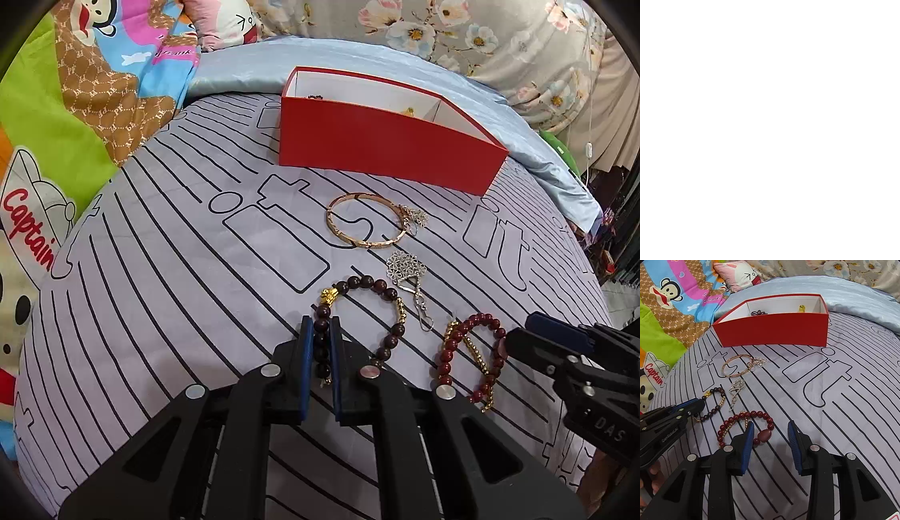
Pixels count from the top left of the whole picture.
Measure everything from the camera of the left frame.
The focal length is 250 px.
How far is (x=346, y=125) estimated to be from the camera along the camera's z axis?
0.574ft

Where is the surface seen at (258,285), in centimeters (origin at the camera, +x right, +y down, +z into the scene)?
(-3.6, 1.4, 13.7)

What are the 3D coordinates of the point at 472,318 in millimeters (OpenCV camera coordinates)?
(100, 39, 136)

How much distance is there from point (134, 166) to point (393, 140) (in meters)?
0.256

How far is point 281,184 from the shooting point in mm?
192

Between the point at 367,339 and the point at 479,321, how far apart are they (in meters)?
0.082

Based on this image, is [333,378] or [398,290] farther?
[398,290]

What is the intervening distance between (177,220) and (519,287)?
0.281 metres

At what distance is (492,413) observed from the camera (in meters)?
0.102

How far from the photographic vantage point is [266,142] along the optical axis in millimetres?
231

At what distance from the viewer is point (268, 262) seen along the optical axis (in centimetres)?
14.6

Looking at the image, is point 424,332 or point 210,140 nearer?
point 424,332

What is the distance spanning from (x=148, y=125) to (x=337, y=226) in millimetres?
330

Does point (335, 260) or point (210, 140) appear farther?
point (210, 140)

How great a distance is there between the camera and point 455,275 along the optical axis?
0.160 meters

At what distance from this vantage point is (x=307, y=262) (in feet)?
0.492

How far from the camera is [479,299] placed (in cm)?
15.1

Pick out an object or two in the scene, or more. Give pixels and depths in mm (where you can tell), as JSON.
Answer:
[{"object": "red box", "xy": [385, 145], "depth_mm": 189}, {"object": "dark bead bracelet", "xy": [391, 339]}]
